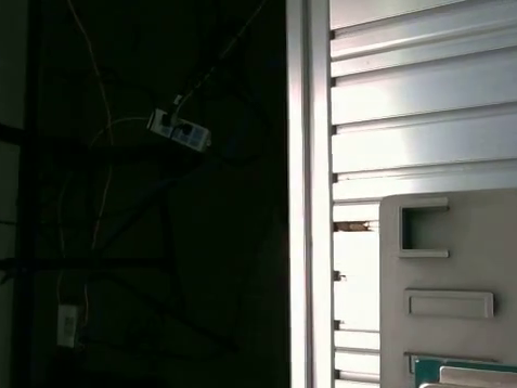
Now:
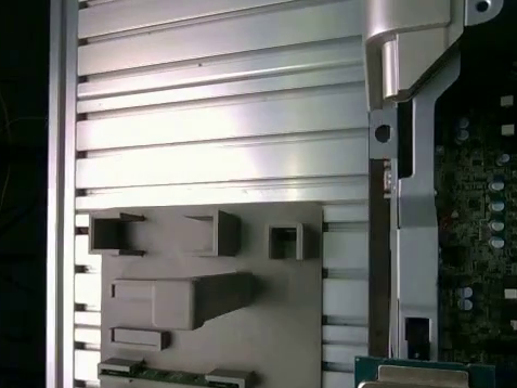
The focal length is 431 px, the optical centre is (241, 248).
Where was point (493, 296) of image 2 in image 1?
out of view
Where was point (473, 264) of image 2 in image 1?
out of view
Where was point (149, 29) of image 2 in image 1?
out of view
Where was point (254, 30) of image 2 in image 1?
out of view
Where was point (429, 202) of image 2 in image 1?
out of view
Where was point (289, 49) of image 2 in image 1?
out of view
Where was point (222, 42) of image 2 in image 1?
out of view
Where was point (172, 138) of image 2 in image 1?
[477, 99]
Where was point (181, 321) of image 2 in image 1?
out of view
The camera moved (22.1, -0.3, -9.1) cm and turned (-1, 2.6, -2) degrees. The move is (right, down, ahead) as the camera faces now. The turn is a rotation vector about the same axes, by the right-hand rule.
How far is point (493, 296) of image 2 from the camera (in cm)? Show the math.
Same point in image 1: out of view, so can't triangulate
Depth ≈ 30.1 cm
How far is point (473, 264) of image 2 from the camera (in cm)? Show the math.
Same point in image 1: out of view, so can't triangulate
Depth ≈ 30.6 cm
